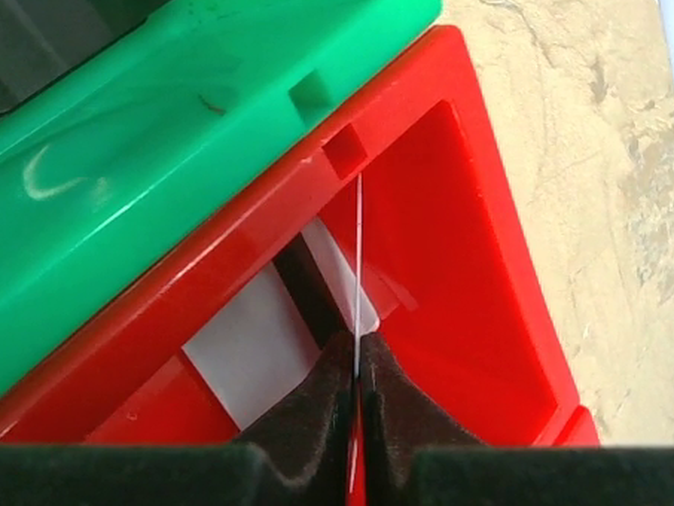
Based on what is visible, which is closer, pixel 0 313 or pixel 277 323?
pixel 0 313

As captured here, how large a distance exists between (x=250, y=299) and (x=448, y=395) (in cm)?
7.0

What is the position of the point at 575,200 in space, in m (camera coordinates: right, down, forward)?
(0.121, -0.027, 0.294)

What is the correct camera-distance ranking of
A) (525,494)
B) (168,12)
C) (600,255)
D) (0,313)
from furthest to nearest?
(600,255) > (168,12) > (0,313) > (525,494)

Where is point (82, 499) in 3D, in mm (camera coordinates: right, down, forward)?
(-14, 14, 33)

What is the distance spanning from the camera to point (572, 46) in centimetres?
26.8

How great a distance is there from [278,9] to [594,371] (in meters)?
0.303

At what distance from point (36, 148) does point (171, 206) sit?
0.058 meters

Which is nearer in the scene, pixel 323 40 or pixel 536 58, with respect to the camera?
pixel 323 40

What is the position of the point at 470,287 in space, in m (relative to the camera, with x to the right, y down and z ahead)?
(0.036, 0.009, 0.154)

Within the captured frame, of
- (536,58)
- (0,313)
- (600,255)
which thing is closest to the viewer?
(0,313)

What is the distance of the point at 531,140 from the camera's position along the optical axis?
0.857 ft

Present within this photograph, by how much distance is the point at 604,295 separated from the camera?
333 mm

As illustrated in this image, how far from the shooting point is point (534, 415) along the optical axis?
0.535 feet

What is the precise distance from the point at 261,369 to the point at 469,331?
0.065 m

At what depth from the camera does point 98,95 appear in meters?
0.136

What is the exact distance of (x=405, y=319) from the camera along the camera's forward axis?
202 mm

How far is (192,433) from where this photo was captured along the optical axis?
17.5 cm

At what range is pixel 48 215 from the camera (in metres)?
0.085

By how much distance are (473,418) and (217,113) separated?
12.7 centimetres

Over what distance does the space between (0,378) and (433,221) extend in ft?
0.330

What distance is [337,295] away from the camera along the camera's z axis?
0.194 metres

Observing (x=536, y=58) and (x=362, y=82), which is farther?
(x=536, y=58)
